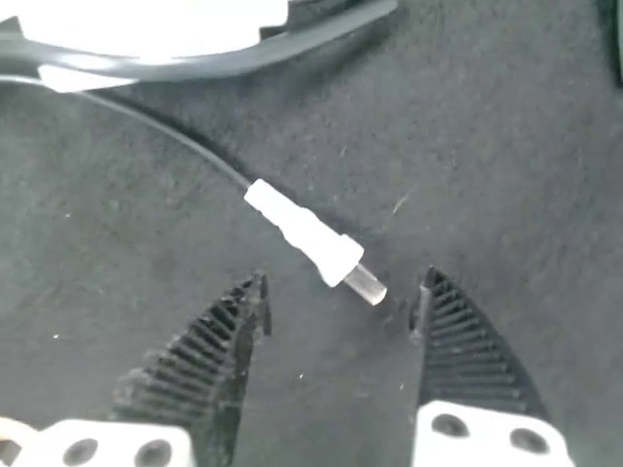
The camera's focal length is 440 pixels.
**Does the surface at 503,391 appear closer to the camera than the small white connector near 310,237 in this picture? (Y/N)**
Y.

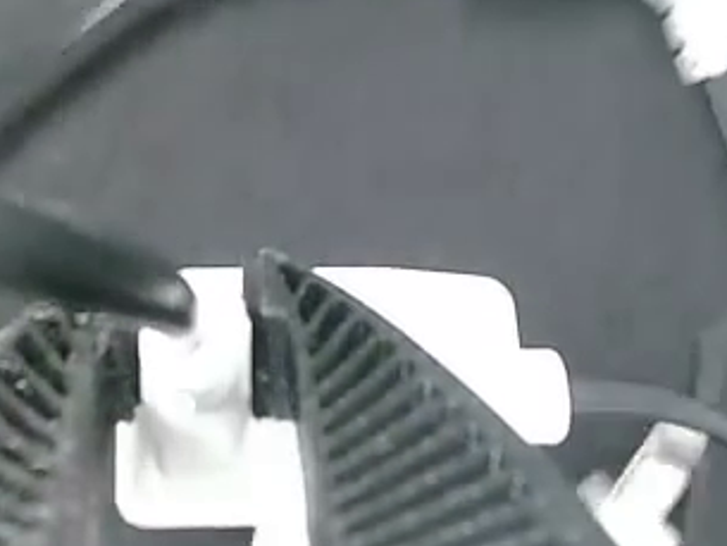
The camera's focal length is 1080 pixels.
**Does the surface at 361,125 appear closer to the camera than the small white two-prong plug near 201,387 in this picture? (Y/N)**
N.

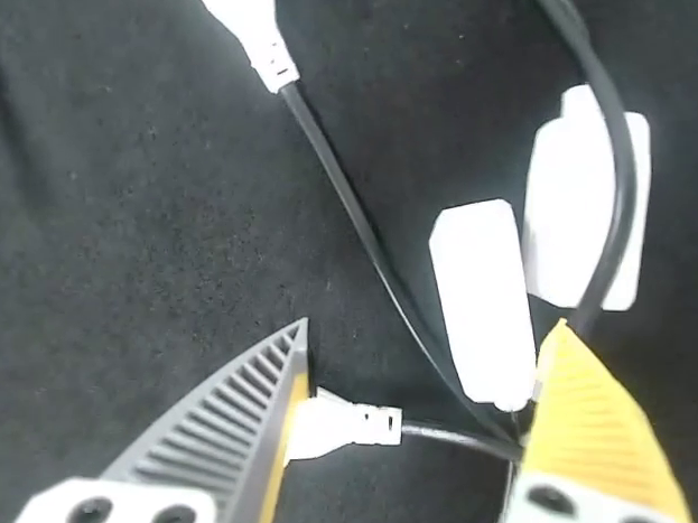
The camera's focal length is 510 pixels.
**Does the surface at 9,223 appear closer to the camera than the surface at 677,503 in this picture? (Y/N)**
N.

